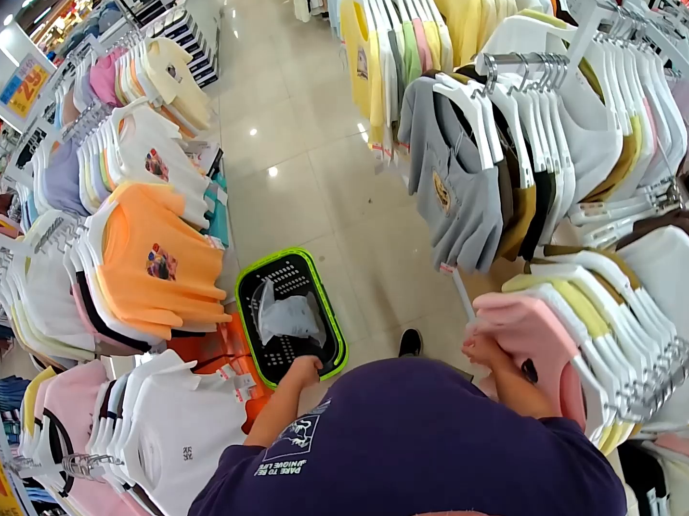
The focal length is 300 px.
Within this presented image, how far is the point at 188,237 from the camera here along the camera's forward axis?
97.6 cm

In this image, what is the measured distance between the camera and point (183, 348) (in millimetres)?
1080

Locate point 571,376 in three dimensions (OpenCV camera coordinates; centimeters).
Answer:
(38.5, 20.3, 36.4)

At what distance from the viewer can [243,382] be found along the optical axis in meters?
1.11

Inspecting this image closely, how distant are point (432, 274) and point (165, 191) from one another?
1245 mm

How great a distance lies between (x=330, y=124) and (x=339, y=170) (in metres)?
0.37

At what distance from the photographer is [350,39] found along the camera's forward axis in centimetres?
82.6

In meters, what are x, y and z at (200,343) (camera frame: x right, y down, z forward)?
(-0.628, 0.361, 1.129)

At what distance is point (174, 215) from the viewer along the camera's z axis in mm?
901

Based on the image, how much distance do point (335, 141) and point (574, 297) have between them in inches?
62.68

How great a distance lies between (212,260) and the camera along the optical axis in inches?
43.59

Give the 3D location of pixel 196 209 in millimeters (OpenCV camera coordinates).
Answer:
(-637, -211, 1136)

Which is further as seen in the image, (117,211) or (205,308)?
(205,308)

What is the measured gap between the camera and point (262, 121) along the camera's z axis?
74.34 inches

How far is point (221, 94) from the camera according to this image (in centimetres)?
210.0

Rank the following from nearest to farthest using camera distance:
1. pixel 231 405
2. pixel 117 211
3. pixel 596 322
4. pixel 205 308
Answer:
pixel 596 322 → pixel 117 211 → pixel 231 405 → pixel 205 308

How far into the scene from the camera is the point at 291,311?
4.124ft

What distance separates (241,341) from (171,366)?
67.7 cm

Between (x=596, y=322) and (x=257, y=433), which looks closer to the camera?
(x=596, y=322)

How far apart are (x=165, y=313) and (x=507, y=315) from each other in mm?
840

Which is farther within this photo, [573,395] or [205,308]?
[205,308]

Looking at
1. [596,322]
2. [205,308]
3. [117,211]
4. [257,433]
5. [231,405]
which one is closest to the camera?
[596,322]

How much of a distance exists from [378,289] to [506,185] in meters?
1.06
